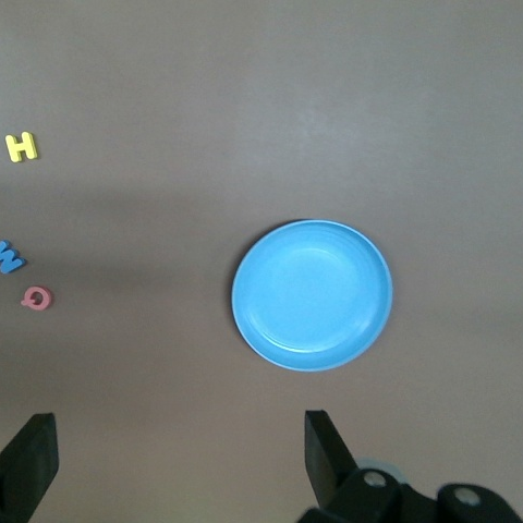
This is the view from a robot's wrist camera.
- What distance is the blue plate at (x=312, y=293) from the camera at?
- It's 21.4 in away.
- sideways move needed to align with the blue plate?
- 5.8 in right to line up with the blue plate.
